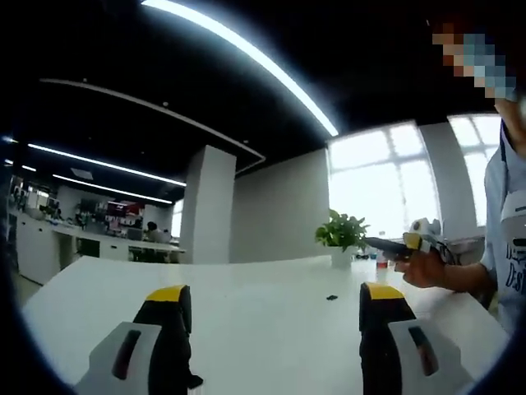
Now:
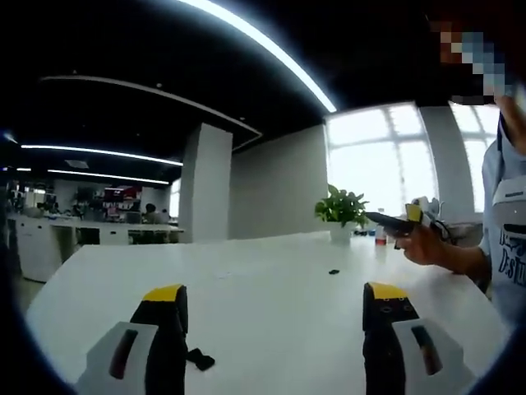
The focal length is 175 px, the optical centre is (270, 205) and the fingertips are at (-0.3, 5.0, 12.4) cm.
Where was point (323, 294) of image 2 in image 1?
[320, 318]
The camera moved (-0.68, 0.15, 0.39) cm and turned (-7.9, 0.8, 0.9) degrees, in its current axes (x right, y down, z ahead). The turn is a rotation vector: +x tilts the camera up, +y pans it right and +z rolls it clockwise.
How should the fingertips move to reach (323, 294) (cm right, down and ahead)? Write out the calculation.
Same point in image 1: (320, 318)
Lens distortion: too large to triangulate
Depth by eye ~ 30.0 cm
Right of the camera ~ 10.4 cm
Down from the camera ~ 17.3 cm
Offset = (right, down, depth) - fingertips = (10.4, 17.3, 30.0) - (-0.3, 5.0, 12.4) = (10.7, 12.3, 17.6) cm
Between the fingers? no
